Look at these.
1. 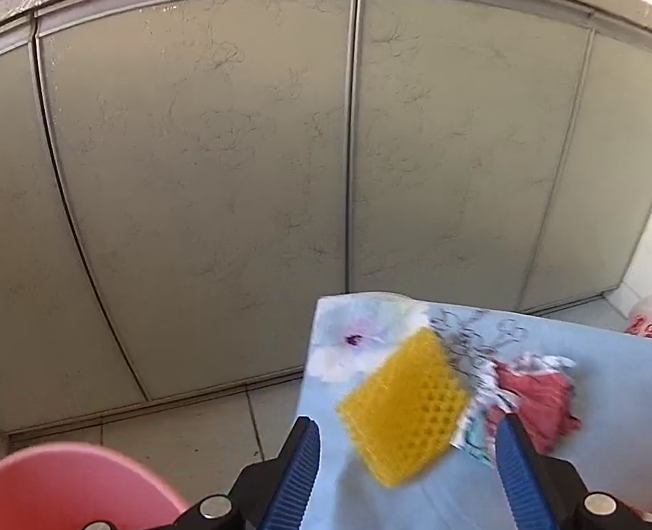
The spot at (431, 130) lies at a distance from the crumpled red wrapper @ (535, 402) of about 19.1 inches.
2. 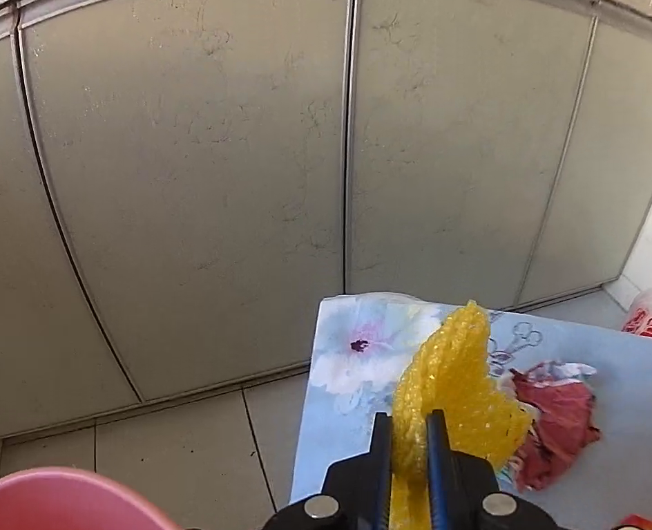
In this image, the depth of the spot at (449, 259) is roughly 28.7 inches.
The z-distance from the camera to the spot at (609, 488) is 6.5 inches.
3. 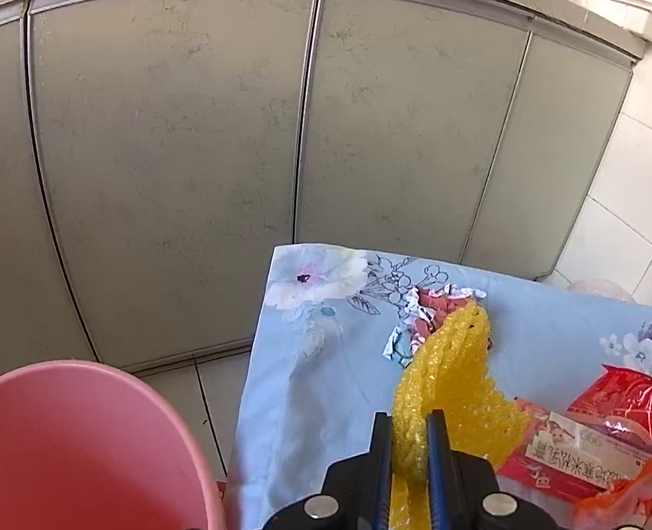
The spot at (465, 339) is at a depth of 5.6 inches.
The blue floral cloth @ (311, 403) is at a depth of 9.3 inches.
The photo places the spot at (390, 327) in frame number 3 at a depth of 11.7 inches.
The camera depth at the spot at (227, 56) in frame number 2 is 17.3 inches.
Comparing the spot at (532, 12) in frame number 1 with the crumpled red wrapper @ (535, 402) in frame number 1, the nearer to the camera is the crumpled red wrapper @ (535, 402) in frame number 1.
